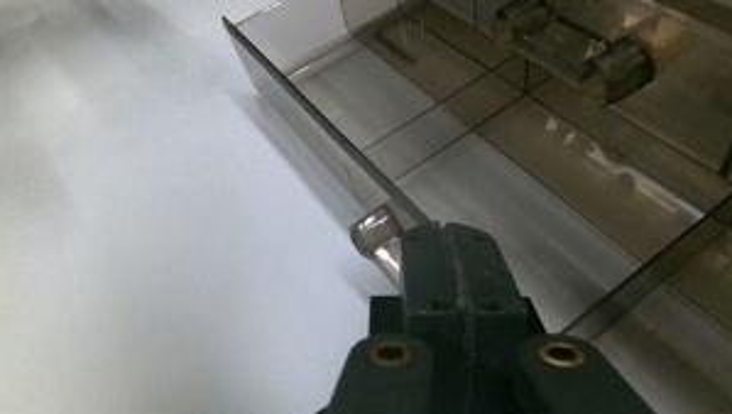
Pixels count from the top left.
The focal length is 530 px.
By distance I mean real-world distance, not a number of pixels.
The vector from the spot at (211, 182) to the spot at (160, 128) has a length of 4.4 centimetres.
The distance from the camera to the spot at (444, 238) is 9.5 centimetres.
The distance from the camera to the spot at (64, 273) comes out to 17.7 centimetres.
Along the camera's viewing axis, the spot at (647, 376) is 11.3 centimetres out.
The distance from the camera to the spot at (160, 128) comes out to 21.5 centimetres.
